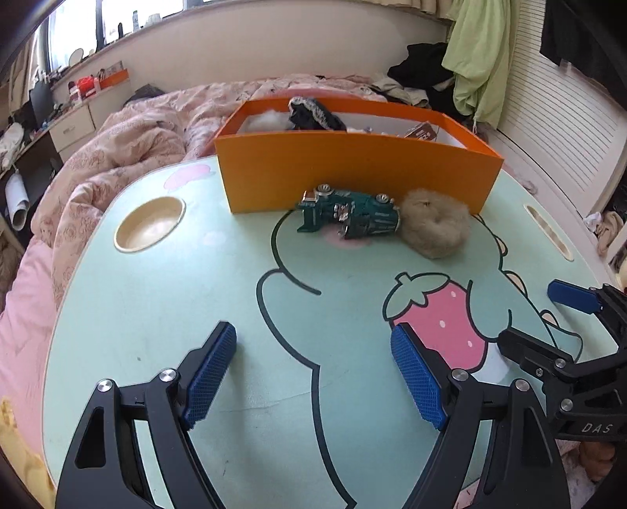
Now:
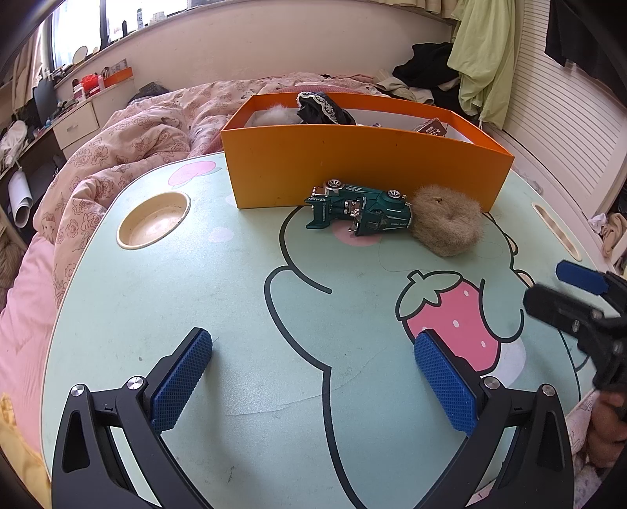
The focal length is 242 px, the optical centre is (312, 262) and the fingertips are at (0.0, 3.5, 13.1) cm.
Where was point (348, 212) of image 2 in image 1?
[337, 216]
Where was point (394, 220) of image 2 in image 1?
[382, 223]
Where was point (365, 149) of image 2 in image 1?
[355, 154]
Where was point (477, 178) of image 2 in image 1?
[466, 181]
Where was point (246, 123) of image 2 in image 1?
[239, 129]
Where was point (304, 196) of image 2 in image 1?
[295, 201]
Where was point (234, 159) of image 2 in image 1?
[227, 165]
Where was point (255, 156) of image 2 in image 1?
[247, 163]
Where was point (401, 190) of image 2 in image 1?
[389, 194]
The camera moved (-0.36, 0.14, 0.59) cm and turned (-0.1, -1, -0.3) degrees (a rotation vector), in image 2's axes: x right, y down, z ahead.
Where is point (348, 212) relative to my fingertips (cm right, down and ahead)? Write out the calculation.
In image 1: (337, 216)
Lens distortion: small
Without the rotation = (337, 216) rotated by (0.1, 1, 0.3) degrees = (342, 216)
Disparity in x = 342 - 348 = -6 px, too small to triangulate
Depth ~ 15.9 cm
Right of the camera ~ 2.5 cm
Down from the camera ~ -3.4 cm
Offset = (right, down, depth) - fingertips = (2.5, -3.4, 15.9) - (0.0, 3.5, 13.1) = (2.5, -6.9, 2.8) cm
Would the fingertips close on that exact spot? no
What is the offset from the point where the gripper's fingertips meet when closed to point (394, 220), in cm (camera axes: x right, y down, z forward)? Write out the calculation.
In image 1: (382, 223)
Lens distortion: small
Without the rotation = (382, 223) rotated by (0.1, 1, 0.3) degrees = (387, 223)
Disparity in x = 387 - 394 = -7 px, too small to triangulate
Depth ~ 15.0 cm
Right of the camera ~ 5.4 cm
Down from the camera ~ -2.8 cm
Offset = (right, down, depth) - fingertips = (5.4, -2.8, 15.0) - (0.0, 3.5, 13.1) = (5.4, -6.3, 1.9) cm
Would the fingertips close on that exact spot? no
